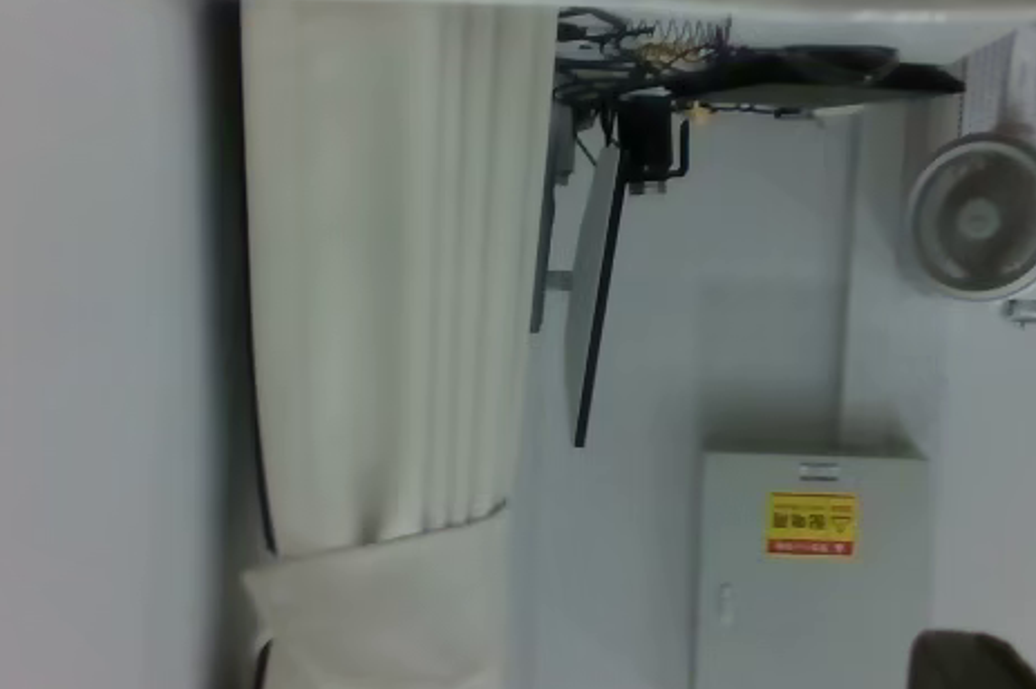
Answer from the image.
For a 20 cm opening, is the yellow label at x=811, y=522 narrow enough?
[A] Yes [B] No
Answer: [B] No
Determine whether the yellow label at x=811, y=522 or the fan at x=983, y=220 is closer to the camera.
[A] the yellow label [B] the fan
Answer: [B] the fan
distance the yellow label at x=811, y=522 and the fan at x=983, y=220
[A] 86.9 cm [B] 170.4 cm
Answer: [B] 170.4 cm
